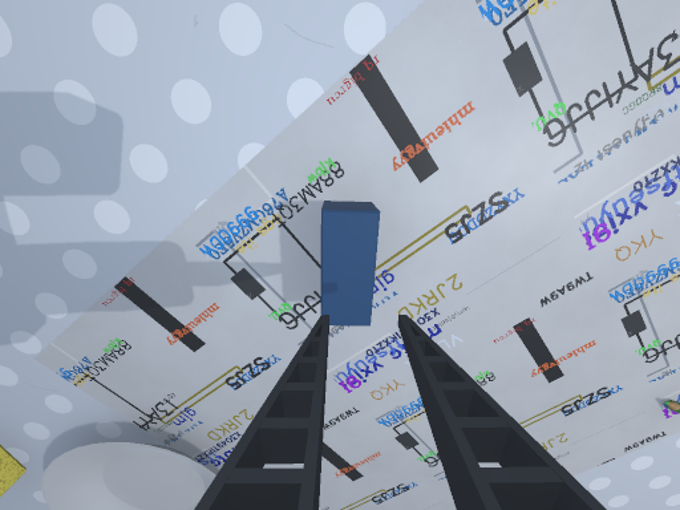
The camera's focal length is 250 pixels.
Which is farther away in this picture, the block at <348, 260> or the plate at <125, 478>?
Options: the plate | the block
Answer: the plate
Work out how far point <266, 156> is from the camera's viewpoint.
Options: 2.8 in | 1.3 in | 6.0 in | 12.8 in
Answer: 6.0 in
What is the distance between the camera and point <651, 33>?
Options: 3.5 in | 5.3 in
Answer: 5.3 in
distance camera point <134, 230>
Options: 6.6 in | 3.4 in | 13.0 in | 1.7 in
Answer: 6.6 in
Say which is more distant from the camera: point <416, 33> or point <279, 284>.
Options: point <279, 284> | point <416, 33>
Answer: point <279, 284>
